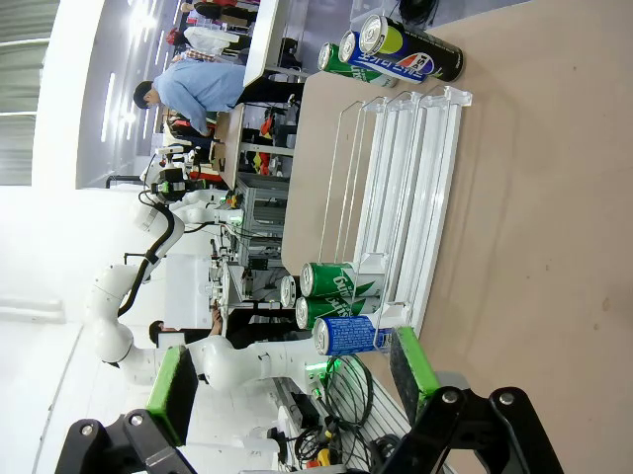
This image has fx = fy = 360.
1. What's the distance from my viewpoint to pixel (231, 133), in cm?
about 245 cm
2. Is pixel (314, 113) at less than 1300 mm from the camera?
yes
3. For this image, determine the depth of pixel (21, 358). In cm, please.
about 271 cm
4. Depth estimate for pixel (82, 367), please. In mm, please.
about 2922 mm
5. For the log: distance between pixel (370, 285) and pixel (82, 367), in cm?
about 359 cm
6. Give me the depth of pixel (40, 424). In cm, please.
about 212 cm
